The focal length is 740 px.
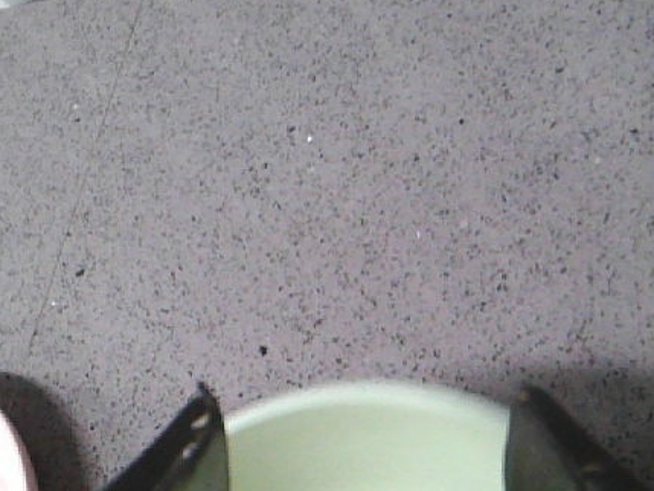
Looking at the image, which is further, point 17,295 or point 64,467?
point 17,295

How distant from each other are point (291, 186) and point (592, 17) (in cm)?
15.9

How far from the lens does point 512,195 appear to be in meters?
0.315

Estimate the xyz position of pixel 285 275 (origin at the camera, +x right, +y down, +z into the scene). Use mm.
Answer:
(-19, 14, 346)

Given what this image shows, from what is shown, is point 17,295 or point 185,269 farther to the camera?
point 17,295

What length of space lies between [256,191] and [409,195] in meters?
0.082

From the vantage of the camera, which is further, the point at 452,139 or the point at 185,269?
the point at 185,269

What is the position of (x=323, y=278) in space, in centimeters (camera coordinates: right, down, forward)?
(-0.1, 1.5, 33.7)

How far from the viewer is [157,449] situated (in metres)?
0.096

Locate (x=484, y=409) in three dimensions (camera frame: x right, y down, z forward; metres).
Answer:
(0.040, 0.042, 0.190)

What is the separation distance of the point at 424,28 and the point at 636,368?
7.76 inches

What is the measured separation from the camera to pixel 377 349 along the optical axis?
31.1cm

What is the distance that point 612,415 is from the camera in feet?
0.865

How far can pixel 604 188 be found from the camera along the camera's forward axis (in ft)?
0.983

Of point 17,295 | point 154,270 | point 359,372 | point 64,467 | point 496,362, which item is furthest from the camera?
point 17,295

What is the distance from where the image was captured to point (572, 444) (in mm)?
94

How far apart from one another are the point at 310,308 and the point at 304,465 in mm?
111

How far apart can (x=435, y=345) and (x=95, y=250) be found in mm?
200

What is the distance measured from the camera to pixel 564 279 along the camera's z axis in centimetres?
29.1

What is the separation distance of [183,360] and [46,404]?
78 millimetres

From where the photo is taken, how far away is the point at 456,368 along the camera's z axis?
0.294m

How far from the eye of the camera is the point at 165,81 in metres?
0.439

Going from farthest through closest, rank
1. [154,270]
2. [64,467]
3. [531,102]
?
[154,270] → [64,467] → [531,102]
